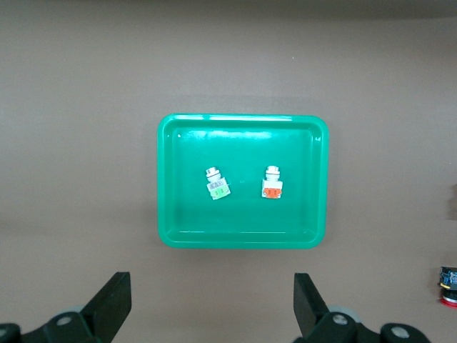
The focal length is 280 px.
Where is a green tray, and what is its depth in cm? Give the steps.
Position in the image: (240, 144)
Endpoints: (158, 180), (327, 182)
Span in pixels = √((327 − 158)² + (182 − 180)²) = 169 px
Real span ≈ 32.8 cm
Depth = focal length × real span / span in pixels = 280 × 32.8 / 169 = 54.3 cm
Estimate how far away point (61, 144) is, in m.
0.553
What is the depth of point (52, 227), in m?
0.565
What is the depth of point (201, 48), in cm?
54.3
